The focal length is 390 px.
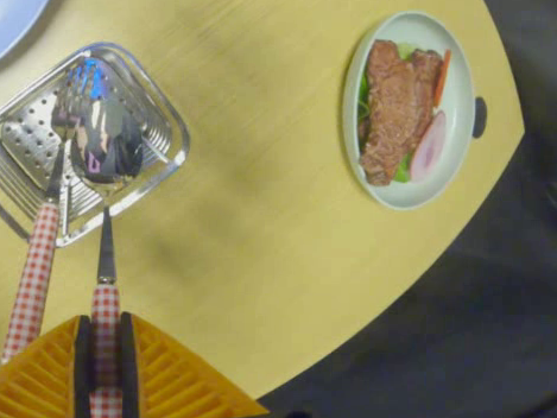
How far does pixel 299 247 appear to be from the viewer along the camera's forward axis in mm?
371

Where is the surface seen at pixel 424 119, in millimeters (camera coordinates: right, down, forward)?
(147, -87, 345)

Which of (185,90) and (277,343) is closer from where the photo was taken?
(185,90)

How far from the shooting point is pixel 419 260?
0.470 meters

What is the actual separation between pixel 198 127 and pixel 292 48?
0.110m

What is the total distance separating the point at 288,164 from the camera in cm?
33.0

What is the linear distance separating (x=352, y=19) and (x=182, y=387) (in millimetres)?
339

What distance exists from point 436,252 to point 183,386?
45.1cm

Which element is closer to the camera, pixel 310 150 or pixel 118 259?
pixel 118 259

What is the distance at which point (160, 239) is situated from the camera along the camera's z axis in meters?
0.306

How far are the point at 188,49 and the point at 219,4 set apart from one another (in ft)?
0.162

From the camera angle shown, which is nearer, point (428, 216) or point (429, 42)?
point (429, 42)

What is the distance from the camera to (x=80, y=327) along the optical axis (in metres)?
0.120

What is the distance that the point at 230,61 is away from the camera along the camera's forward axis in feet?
0.905

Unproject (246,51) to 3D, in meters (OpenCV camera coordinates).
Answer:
(-0.017, -0.136, 0.279)

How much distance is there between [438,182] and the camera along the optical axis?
404mm

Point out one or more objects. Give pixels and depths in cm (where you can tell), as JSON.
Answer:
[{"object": "spoon", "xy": [105, 140]}, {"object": "wire cutlery holder", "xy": [162, 131]}, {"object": "fork", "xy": [38, 261], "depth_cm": 13.7}]

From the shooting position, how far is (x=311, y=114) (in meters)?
0.324
